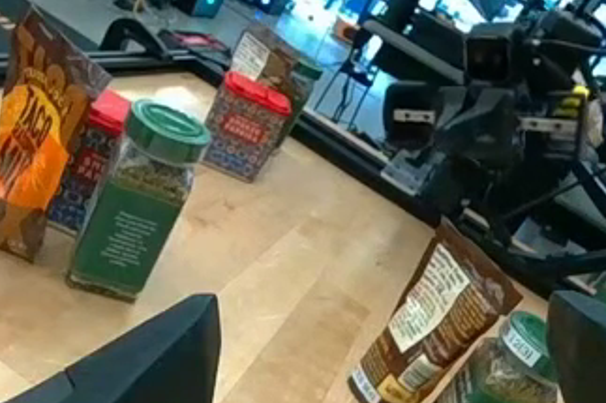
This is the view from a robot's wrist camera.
For someone behind the camera facing the same way, is the green-lidded jar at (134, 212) on their left-hand side?
yes
Which of the brown sachet at (458, 295) or the green-lidded jar would a wiper moving upward from the image's bottom border reach sooner?
the brown sachet
In pixel coordinates where y counts downward from the top row, which of the brown sachet at (458, 295) or the green-lidded jar has the smaller y value?
the green-lidded jar
On a mirror-reversed display of this view, which side of the green-lidded jar would the brown sachet at (458, 295) show up on, right or left?
left
